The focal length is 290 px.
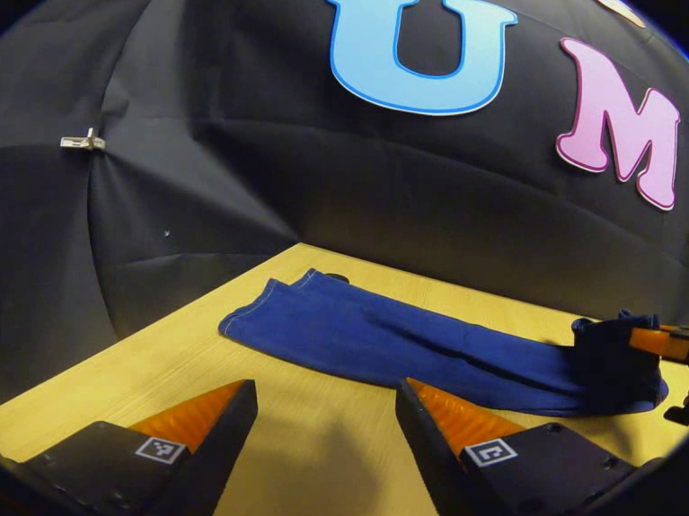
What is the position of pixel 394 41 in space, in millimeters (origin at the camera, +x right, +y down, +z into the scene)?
(86, -402, 342)

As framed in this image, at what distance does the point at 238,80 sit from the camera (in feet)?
1.510

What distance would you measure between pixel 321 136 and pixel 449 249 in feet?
1.136

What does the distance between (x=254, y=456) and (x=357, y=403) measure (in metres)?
0.128

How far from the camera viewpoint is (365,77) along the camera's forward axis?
1.286ft

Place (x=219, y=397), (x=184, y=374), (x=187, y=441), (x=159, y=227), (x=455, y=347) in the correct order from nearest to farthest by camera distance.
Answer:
(x=187, y=441)
(x=219, y=397)
(x=184, y=374)
(x=455, y=347)
(x=159, y=227)

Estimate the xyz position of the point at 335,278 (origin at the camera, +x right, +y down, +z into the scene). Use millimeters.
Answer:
(-17, 43, 538)

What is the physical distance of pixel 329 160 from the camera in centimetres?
50.4

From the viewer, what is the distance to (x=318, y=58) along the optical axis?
1.302 ft

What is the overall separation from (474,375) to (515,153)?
38.5 cm

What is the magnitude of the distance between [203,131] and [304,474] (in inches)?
27.30

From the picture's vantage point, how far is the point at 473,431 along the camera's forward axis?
0.300 feet

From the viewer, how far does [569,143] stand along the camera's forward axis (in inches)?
12.87

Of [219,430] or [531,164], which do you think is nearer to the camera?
[219,430]

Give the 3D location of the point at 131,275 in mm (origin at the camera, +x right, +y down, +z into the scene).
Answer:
(-487, 48, 536)

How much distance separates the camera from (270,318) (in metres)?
0.390

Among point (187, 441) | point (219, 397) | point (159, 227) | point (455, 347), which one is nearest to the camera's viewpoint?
point (187, 441)

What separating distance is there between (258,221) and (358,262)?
24.9cm

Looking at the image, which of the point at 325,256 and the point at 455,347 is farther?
the point at 325,256

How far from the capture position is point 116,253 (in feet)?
1.688

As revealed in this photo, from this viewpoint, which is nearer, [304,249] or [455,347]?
[455,347]

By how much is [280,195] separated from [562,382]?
653 mm

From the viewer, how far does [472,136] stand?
1.289 ft
